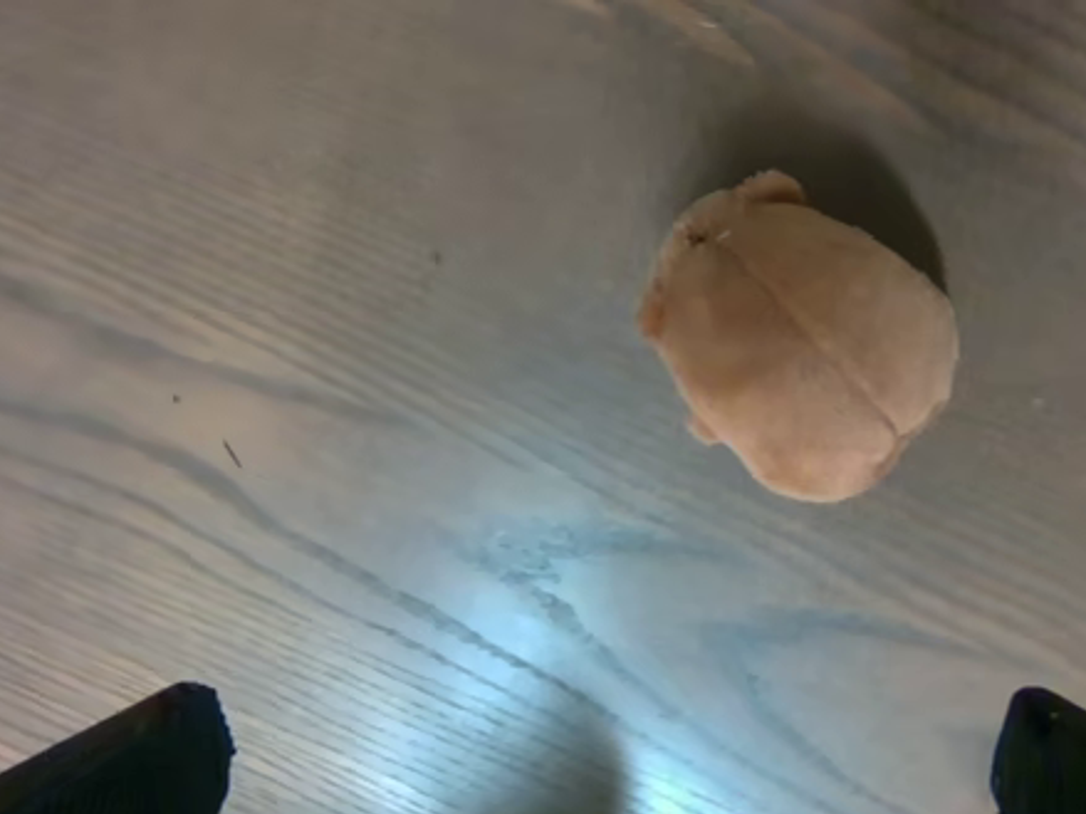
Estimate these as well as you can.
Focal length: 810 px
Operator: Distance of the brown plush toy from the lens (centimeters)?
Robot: approx. 24.1 cm
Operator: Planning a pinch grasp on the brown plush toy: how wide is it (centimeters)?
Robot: approx. 10.3 cm
